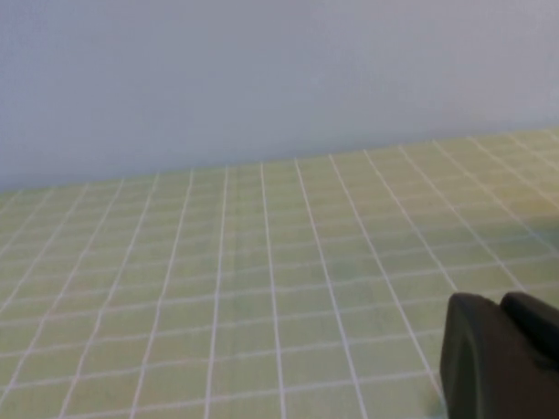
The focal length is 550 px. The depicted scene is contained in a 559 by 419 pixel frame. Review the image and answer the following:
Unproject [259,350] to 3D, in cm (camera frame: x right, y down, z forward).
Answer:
(-1.4, 10.2, 39.7)

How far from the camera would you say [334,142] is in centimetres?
75.1

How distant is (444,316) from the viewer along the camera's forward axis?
15.88 inches

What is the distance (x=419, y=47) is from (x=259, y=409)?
1.683ft

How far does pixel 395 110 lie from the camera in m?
0.732

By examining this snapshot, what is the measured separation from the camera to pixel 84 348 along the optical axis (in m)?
0.428

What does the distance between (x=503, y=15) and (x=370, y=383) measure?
0.522 metres

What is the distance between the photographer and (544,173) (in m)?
0.601

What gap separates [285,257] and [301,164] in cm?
24.2

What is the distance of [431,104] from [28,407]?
22.79 inches

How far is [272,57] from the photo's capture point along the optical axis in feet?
2.274

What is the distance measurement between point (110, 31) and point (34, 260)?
289mm

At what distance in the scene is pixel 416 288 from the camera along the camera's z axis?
1.444ft

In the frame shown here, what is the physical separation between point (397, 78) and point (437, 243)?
0.290 metres

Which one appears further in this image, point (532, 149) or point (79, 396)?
point (532, 149)

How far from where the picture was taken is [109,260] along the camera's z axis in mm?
555

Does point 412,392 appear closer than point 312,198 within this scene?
Yes

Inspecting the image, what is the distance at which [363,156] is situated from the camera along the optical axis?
0.726 meters

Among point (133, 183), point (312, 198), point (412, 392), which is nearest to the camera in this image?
point (412, 392)

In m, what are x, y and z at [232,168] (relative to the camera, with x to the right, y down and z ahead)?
(-0.064, -0.056, 0.754)

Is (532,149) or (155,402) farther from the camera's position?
(532,149)

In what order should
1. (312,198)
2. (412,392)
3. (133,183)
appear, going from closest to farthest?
1. (412,392)
2. (312,198)
3. (133,183)

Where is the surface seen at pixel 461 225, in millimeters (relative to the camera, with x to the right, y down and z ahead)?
(172, 15, 523)
